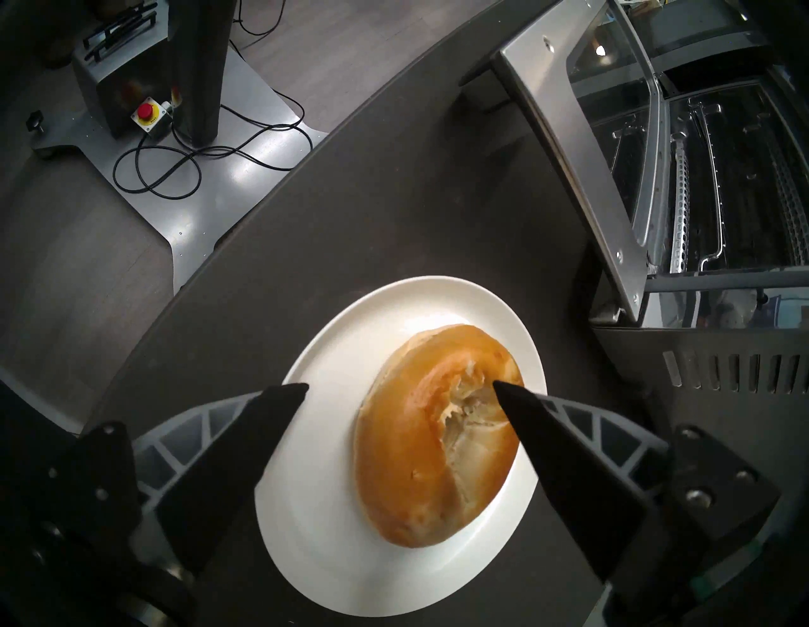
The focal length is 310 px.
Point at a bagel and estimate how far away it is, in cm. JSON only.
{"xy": [416, 459], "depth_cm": 11.7}
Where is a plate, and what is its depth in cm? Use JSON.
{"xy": [333, 438], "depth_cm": 13.6}
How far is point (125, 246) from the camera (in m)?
0.687
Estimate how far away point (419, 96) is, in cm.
18.0
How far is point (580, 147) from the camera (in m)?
0.144
